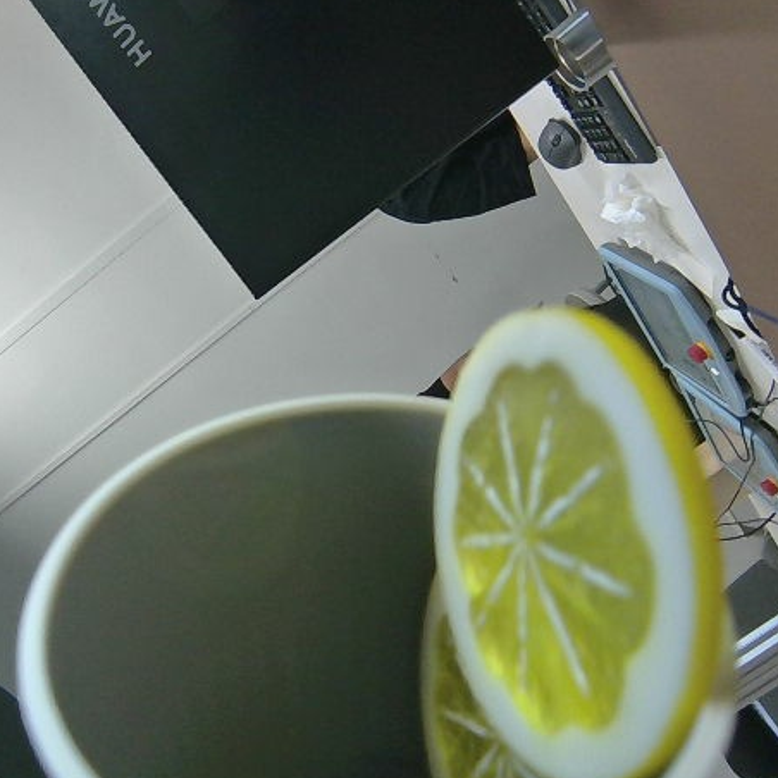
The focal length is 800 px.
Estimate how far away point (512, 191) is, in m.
1.58
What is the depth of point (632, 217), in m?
1.07
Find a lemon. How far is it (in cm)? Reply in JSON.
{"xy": [577, 549], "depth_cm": 10.8}
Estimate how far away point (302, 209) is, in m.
0.68
